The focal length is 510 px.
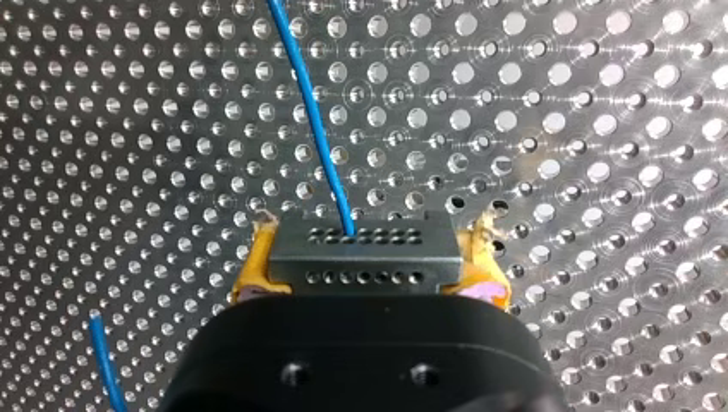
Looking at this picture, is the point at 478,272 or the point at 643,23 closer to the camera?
the point at 478,272

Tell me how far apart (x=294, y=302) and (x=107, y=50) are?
10.22 inches

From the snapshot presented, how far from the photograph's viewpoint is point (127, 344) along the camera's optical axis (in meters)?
0.340

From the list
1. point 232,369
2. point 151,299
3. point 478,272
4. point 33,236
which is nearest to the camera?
point 232,369

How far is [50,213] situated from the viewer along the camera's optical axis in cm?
33.3

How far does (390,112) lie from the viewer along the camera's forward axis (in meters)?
0.243

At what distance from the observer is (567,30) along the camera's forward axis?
8.25 inches

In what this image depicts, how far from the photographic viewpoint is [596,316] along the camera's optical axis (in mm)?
237

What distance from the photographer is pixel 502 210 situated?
238 millimetres

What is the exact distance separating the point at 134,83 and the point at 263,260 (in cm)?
20.6

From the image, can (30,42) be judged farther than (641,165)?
Yes

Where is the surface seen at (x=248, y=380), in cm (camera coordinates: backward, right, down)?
(-7.2, -1.6, 2.3)

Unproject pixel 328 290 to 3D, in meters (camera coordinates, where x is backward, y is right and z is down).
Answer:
(-0.118, -0.008, 0.018)

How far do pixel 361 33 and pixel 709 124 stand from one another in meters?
0.149

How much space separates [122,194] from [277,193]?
0.103 meters

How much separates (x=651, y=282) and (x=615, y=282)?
14mm

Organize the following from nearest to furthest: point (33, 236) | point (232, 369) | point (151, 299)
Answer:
point (232, 369)
point (151, 299)
point (33, 236)

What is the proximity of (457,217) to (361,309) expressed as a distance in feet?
0.551

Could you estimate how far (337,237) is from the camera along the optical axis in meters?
0.122

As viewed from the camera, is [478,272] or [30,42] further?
[30,42]

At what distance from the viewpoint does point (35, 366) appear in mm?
381

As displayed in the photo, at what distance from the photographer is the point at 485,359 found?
0.075 m

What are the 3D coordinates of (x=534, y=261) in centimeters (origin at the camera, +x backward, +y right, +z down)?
(-23.9, 8.0, 2.3)
